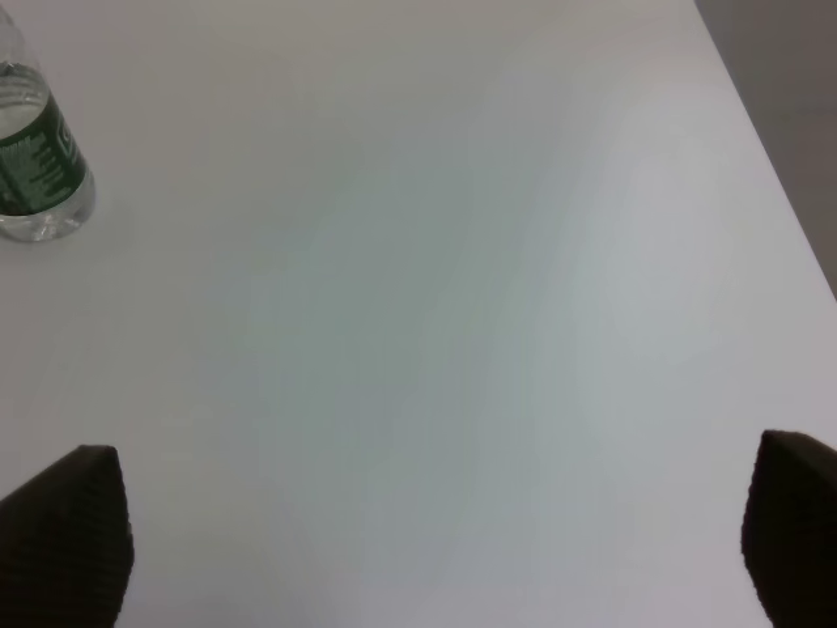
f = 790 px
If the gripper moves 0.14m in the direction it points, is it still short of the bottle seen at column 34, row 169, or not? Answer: Yes
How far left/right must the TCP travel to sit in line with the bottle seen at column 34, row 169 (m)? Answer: Roughly 0.196m left for the bottle seen at column 34, row 169.
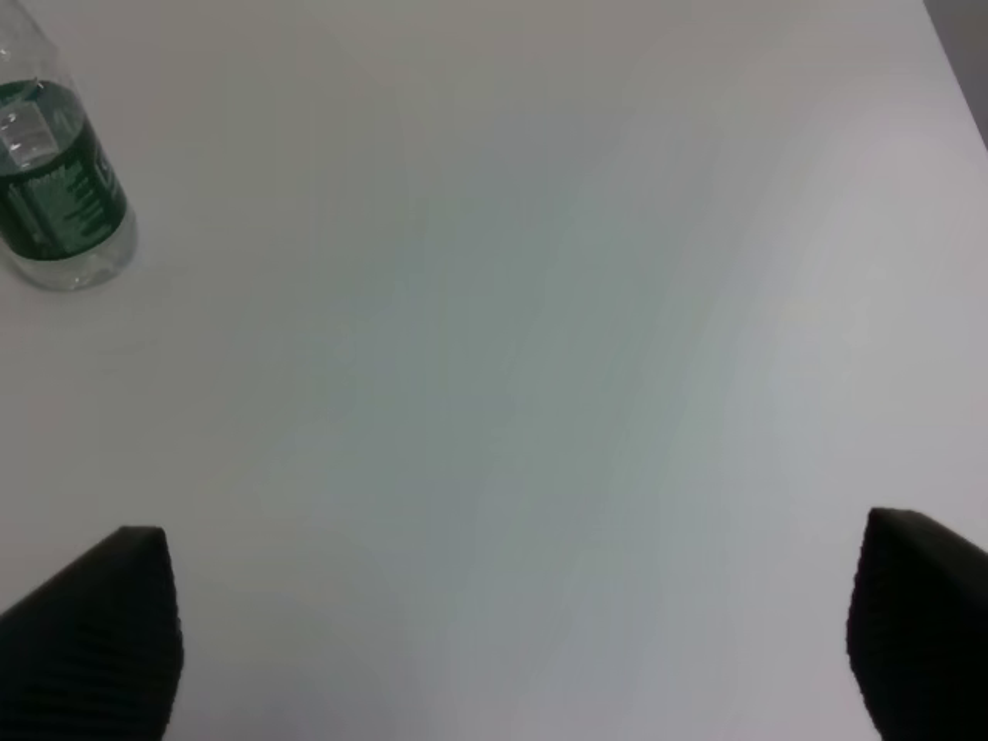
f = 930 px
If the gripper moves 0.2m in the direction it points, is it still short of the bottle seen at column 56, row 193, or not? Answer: Yes
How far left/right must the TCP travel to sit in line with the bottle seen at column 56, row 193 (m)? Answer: Roughly 0.165m left for the bottle seen at column 56, row 193.
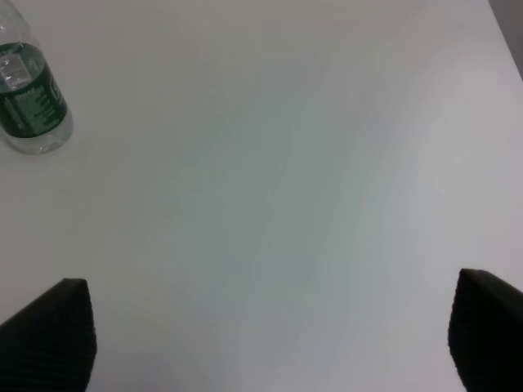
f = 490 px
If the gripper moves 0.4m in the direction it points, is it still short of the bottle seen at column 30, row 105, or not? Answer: No
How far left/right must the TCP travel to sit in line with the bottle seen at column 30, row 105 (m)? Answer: Roughly 0.163m left for the bottle seen at column 30, row 105.
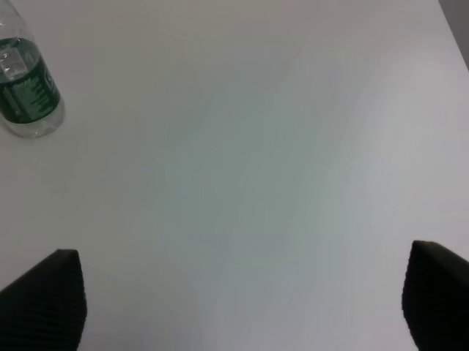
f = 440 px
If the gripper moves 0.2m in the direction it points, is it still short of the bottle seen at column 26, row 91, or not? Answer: Yes
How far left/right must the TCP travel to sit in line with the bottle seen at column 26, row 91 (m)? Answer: Roughly 0.163m left for the bottle seen at column 26, row 91.
